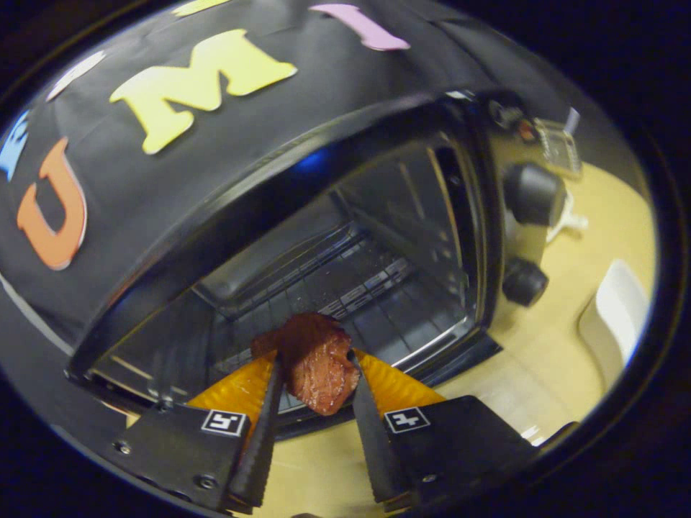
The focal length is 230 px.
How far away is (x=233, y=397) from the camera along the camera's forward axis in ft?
0.257

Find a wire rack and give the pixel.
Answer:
(352, 288)

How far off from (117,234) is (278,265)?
383 mm

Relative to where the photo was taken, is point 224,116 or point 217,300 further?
point 224,116

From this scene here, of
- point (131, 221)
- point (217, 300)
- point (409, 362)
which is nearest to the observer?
point (409, 362)

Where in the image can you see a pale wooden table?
(538, 345)

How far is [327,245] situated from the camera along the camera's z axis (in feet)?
0.940

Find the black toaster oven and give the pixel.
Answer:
(251, 208)

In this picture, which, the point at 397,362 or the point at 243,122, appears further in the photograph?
the point at 243,122

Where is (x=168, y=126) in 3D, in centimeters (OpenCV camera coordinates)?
(-33.1, -30.7, 27.4)

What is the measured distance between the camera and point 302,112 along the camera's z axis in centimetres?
36.7

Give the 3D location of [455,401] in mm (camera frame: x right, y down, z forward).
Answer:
(48, 65, 68)

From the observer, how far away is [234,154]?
35.5 cm

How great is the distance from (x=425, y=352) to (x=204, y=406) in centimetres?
14.0

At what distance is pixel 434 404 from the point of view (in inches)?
2.71

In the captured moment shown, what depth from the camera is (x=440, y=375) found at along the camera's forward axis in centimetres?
13.7

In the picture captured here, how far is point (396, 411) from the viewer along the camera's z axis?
68 millimetres

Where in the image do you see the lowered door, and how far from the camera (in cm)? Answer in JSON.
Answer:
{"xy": [459, 356], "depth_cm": 14.0}

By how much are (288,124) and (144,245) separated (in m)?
0.403

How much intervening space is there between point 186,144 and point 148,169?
3.75 inches

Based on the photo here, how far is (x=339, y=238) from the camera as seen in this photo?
0.288 metres
